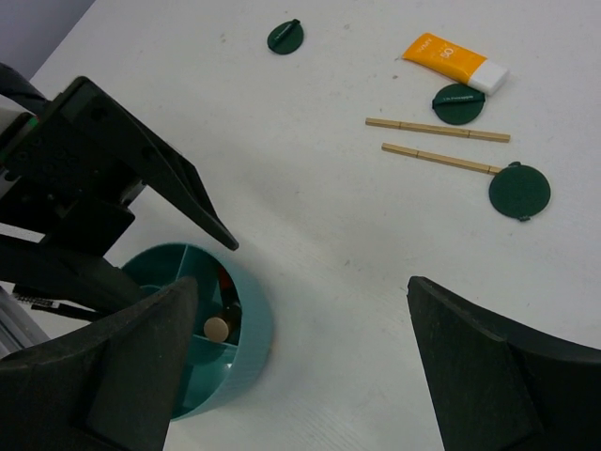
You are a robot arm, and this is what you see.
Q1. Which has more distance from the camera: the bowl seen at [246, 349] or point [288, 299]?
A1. Point [288, 299] is further.

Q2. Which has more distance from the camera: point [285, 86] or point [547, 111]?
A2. Point [285, 86] is further.

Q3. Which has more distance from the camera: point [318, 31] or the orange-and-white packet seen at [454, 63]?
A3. Point [318, 31] is further.

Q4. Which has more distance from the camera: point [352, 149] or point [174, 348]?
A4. Point [352, 149] is further.

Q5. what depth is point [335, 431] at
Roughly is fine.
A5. Its depth is about 13 inches.

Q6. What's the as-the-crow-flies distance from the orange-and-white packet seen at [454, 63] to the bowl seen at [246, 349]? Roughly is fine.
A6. They're about 14 inches apart.

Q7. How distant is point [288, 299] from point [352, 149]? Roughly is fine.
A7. Around 7 inches.

